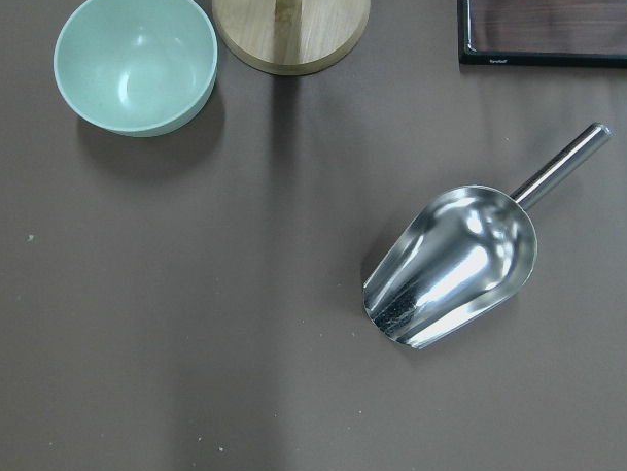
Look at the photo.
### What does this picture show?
It shows a metal scoop, a light-coloured bowl, a round wooden object and part of a dark-framed object on a plain surface.

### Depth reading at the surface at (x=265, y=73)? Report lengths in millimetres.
451 millimetres.

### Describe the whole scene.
A shiny metal scoop lies on a plain, dark grey-brown surface, with its handle pointing to the upper right. A pale green bowl sits at the top left, next to a round wooden object that is partly cut off by the top edge. Part of a dark-framed object is visible in the top right corner.

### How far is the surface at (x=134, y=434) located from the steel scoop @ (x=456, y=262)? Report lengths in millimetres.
302 millimetres.

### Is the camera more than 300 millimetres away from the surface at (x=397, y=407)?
Yes.

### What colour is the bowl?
Pale mint green

